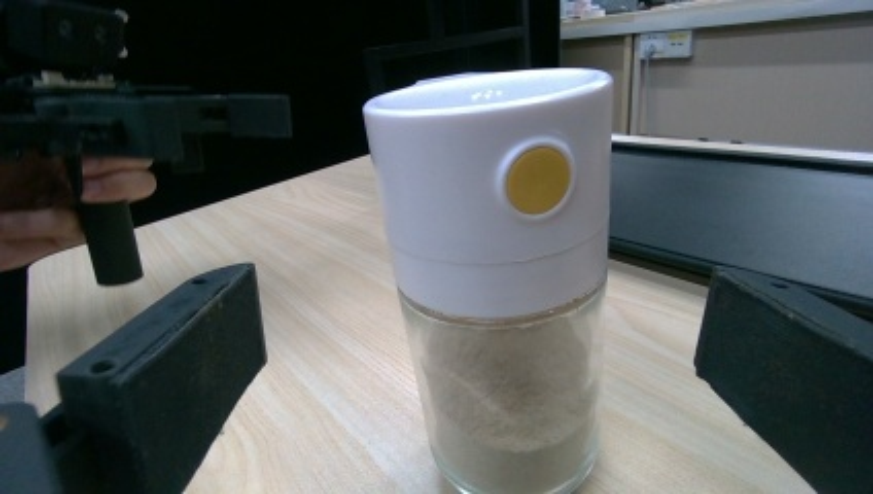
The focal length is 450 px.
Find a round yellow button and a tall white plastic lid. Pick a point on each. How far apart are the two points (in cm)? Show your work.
Round yellow button: at (534, 180), depth: about 8.5 cm
Tall white plastic lid: at (491, 180), depth: about 8.5 cm
Gap across the image: about 0.8 cm
Depth gap = 8.5 - 8.5 = 0.0 cm
Distance = sqrt(gap across the image^2 + depth gap^2) = sqrt(0.8^2 + 0.0^2) = 0.8 cm
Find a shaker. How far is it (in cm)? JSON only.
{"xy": [497, 278], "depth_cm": 9.5}
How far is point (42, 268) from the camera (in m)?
0.371
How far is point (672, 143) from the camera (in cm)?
44.5
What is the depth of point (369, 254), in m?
0.321
